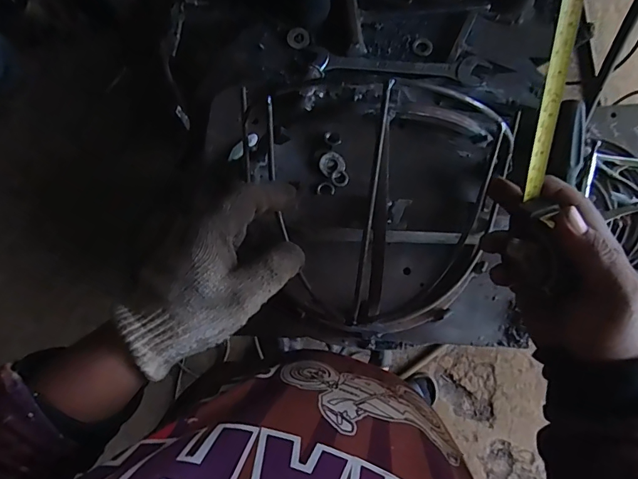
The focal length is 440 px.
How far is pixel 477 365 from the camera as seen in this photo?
1.240 meters

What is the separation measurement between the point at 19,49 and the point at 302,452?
1.650 m

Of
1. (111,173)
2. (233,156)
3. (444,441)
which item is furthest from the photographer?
(111,173)

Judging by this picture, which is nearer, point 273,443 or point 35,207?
point 273,443

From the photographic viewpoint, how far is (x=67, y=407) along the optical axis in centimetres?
26.8

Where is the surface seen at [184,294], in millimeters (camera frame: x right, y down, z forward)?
(-86, 35, 281)

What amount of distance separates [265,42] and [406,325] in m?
0.373

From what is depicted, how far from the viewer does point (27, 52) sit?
4.603 feet

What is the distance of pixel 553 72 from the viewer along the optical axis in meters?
0.249

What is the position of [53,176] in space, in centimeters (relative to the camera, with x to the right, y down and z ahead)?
(-83.2, -19.7, 138.0)

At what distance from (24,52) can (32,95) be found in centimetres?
12.9

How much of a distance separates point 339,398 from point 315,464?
0.057 m

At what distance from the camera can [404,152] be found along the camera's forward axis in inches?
19.11

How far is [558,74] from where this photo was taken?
25.0cm

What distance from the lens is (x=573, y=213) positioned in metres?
0.261

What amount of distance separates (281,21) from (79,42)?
1177 millimetres

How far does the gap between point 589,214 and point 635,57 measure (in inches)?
64.03

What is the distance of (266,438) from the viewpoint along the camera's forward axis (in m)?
0.238

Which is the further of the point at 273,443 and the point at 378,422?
the point at 378,422

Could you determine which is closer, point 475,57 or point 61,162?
point 475,57

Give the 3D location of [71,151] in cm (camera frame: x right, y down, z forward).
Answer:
(-77.2, -27.4, 137.1)

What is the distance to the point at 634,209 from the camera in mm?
718

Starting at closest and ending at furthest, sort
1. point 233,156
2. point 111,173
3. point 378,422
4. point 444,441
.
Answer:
1. point 378,422
2. point 444,441
3. point 233,156
4. point 111,173
